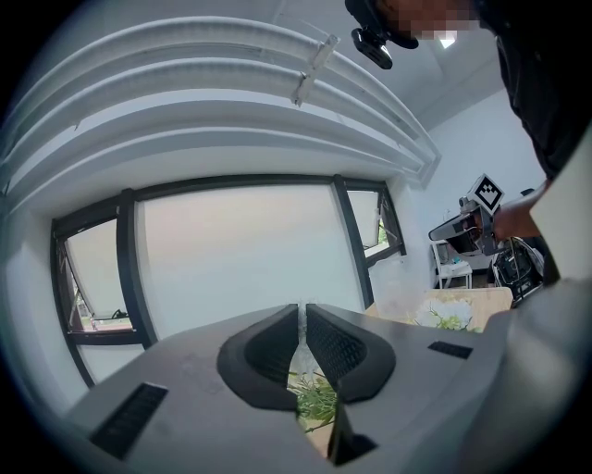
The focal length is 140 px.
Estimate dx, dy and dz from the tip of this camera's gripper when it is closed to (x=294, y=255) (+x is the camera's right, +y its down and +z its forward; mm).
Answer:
(-28, 74, 863)

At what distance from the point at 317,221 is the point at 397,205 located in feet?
3.807

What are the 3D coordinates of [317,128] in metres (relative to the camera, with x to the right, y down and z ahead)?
(0.140, -0.754, 0.818)

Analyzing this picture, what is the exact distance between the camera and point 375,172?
4.093ft

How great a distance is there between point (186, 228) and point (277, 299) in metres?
0.722

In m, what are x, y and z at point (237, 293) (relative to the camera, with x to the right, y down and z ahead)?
(-0.362, 0.337, 0.769)

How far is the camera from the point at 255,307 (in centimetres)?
79.8

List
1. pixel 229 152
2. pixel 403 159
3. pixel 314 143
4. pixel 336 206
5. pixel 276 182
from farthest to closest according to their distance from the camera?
pixel 403 159 → pixel 336 206 → pixel 276 182 → pixel 314 143 → pixel 229 152

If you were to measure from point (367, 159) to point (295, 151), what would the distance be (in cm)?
70.4

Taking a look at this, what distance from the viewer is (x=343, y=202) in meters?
1.199

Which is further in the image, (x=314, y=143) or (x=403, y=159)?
(x=403, y=159)

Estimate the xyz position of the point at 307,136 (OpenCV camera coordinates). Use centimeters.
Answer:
(6.7, -67.2, 81.4)

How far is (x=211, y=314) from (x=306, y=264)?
2.304 ft

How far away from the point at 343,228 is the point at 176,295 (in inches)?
52.33

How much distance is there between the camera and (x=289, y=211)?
1011mm

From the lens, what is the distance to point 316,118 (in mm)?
733

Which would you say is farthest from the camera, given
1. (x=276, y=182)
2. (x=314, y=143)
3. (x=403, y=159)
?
(x=403, y=159)

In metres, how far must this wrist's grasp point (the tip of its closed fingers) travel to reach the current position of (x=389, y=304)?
0.699

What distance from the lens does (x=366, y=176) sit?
51.44 inches

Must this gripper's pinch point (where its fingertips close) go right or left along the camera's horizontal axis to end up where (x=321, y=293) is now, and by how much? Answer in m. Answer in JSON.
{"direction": "right", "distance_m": 0.175}

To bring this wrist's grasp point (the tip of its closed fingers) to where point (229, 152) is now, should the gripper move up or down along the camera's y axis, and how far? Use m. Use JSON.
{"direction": "up", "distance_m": 0.473}

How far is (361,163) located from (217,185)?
1.097m

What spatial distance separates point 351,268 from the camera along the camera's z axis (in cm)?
119.4

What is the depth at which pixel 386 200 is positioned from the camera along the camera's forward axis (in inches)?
61.72

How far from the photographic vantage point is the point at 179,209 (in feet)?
2.255

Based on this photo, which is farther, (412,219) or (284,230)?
(412,219)

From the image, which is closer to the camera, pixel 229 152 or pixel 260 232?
pixel 229 152
